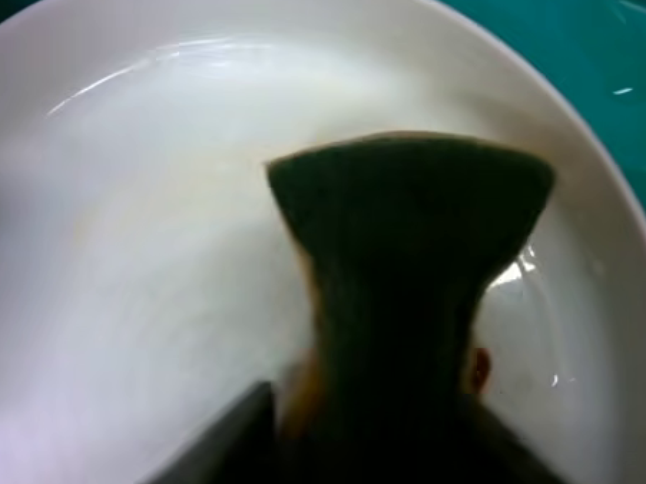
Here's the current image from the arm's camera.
Is the spot at 549,365 further back in the scene than the spot at 96,438?
[A] Yes
[B] No
Answer:
[B] No
Where along the depth axis is the spot at 331,62, counting from the camera?
[A] 21.9 centimetres
[B] 11.2 centimetres
Answer:
[B] 11.2 centimetres
Between the spot at 549,365 and the spot at 231,57, what's the distance?
[A] 10.4 centimetres
[B] 18.0 centimetres
Answer:
[A] 10.4 centimetres
